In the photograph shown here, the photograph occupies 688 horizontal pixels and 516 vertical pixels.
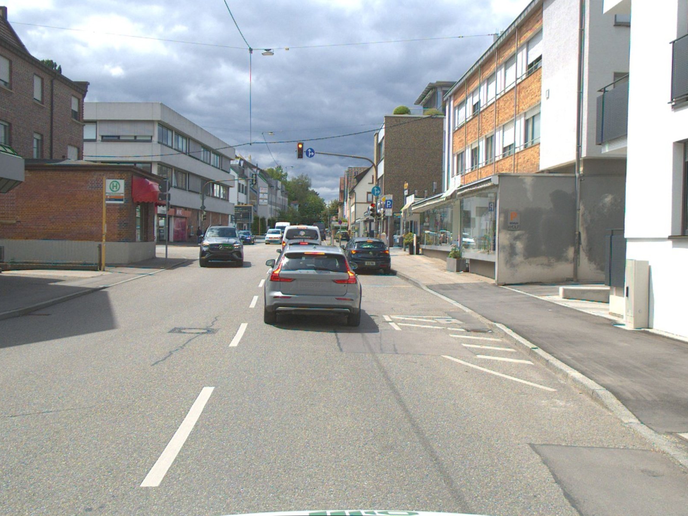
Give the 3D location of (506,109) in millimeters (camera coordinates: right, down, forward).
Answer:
(7366, -6406, 31644)

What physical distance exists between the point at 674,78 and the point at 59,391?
1094cm

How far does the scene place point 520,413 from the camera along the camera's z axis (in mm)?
6653

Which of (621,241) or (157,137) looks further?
(157,137)

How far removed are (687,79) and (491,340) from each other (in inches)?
210

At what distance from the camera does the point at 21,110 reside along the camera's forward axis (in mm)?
34697

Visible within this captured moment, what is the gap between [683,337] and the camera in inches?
454

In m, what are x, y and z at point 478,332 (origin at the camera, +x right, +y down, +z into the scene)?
(2.51, 1.32, 13.08)

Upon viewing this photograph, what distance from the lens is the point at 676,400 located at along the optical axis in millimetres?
7001

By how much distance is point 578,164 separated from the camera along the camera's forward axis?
73.2 ft

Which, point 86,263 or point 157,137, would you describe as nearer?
point 86,263

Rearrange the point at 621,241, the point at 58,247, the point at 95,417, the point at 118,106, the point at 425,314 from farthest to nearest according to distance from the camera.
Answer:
the point at 118,106 > the point at 58,247 > the point at 425,314 > the point at 621,241 > the point at 95,417

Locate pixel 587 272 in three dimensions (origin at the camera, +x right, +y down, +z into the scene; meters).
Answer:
(7.83, 0.45, 22.53)

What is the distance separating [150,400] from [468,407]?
3.08m

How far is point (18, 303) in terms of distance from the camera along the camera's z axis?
15.8m

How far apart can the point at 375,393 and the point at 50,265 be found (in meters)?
23.1

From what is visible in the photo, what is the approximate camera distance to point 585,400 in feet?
24.0

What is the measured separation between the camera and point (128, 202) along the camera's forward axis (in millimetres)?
30753

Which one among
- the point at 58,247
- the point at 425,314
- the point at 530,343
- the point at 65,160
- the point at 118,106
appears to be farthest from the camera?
the point at 118,106

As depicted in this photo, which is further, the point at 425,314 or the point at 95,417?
the point at 425,314

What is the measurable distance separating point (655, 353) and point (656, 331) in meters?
2.60

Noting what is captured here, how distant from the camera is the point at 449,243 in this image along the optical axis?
3431 centimetres

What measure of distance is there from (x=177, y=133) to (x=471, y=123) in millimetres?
40366
